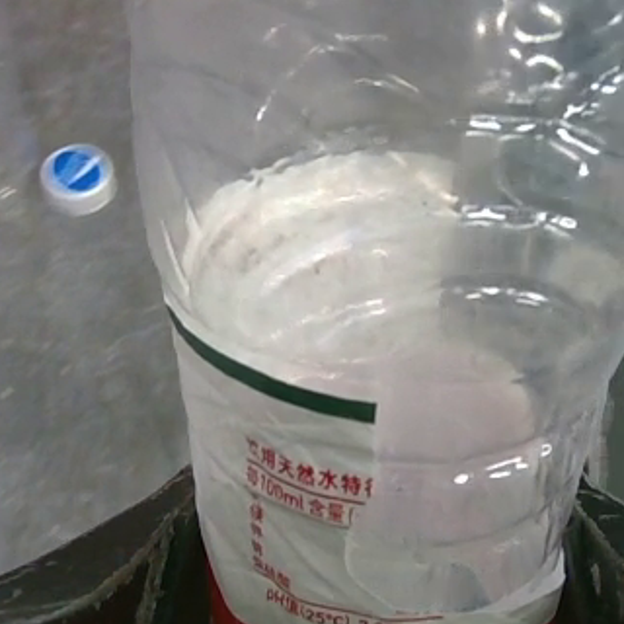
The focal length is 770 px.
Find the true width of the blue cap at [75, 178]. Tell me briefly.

Approximately 36 mm.

